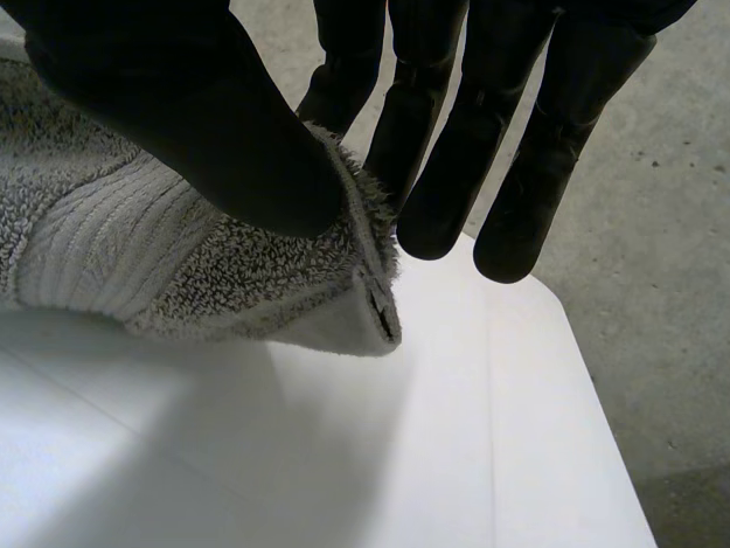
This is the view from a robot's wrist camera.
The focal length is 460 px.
If I'm looking through this camera, how far away is point [724, 144]? In cm, please. -> 56.1
Point [646, 257] is how far from the camera? In cm, please. -> 63.2
What is the distance between point [725, 282] and point [654, 297], measured point to point? In cm, please. -> 8.6
Where along the depth axis is point [540, 497], counting from the camera? In cm, please. -> 27.3
I'm wondering how far point [16, 314] is from point [401, 496]. In cm, please. -> 18.4
Depth to point [725, 282], please. In cm, please. -> 62.1
